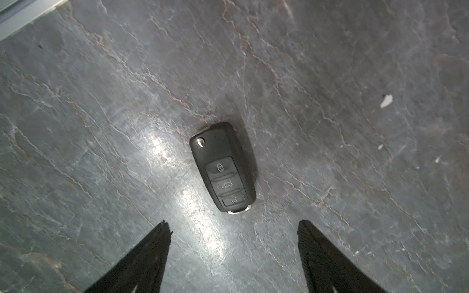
how wide the car key is?
A: 7.2 centimeters
B: 15.8 centimeters
C: 3.3 centimeters
D: 1.5 centimeters
C
how long is the car key
A: 6.7 centimeters
B: 4.1 centimeters
A
Find the distance between the car key and the camera.
A: 5.7 centimeters
B: 11.1 centimeters
B
